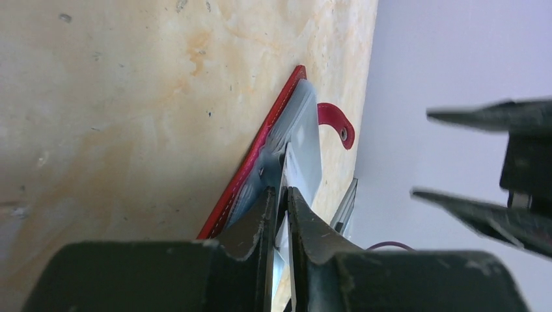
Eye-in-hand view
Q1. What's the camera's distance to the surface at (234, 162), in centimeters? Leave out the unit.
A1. 12.6

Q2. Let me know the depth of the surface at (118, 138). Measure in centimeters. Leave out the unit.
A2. 7.1

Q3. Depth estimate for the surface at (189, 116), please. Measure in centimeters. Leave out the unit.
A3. 9.4

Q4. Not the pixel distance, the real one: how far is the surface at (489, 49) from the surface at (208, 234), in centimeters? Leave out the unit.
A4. 64.6

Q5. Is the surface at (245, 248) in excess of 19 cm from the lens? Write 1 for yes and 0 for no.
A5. 0

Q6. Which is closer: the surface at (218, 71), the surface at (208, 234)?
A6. surface at (208, 234)

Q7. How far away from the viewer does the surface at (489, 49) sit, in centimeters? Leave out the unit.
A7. 52.5

